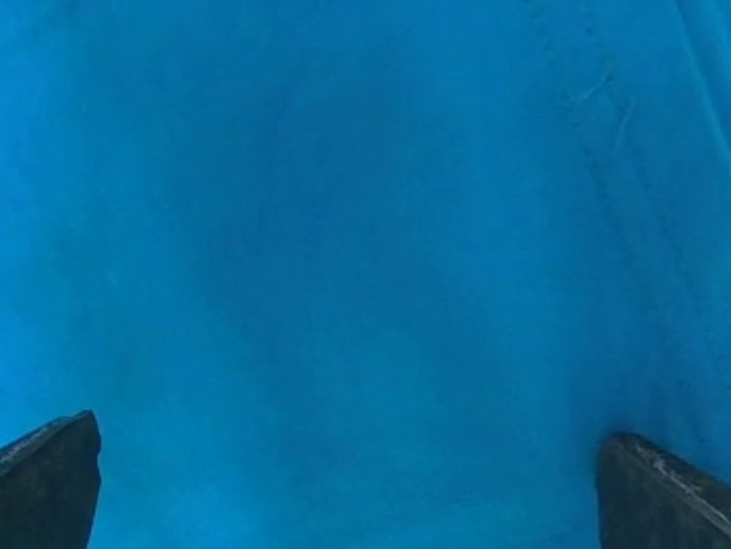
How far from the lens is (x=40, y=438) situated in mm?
130

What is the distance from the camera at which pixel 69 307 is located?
0.172 m

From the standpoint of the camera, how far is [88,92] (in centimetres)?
16.0

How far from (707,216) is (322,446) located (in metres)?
0.079

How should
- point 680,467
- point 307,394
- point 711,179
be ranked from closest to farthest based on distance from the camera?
point 680,467, point 711,179, point 307,394

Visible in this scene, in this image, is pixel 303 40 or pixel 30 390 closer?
pixel 303 40

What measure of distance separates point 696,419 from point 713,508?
0.159 feet

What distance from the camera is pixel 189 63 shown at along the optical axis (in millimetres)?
155

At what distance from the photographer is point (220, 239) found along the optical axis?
0.163 m

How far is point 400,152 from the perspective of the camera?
0.152m

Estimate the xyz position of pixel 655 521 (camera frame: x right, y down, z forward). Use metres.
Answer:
(0.039, 0.033, 0.119)

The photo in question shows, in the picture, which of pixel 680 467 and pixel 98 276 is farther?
pixel 98 276

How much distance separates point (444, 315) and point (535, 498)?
3.8cm

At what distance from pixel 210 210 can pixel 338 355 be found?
3.5 cm

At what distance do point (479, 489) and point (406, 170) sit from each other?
2.35 inches

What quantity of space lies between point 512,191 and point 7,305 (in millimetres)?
100

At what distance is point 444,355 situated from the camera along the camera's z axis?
0.521ft

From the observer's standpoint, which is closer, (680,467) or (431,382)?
(680,467)

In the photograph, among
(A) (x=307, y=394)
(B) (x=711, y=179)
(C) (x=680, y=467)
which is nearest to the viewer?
(C) (x=680, y=467)

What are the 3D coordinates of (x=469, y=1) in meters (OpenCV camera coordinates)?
(0.016, -0.042, 0.143)

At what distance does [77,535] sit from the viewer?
0.137 metres

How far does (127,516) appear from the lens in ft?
0.586

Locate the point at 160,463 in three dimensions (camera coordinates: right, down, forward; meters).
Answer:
(-0.041, 0.037, 0.175)
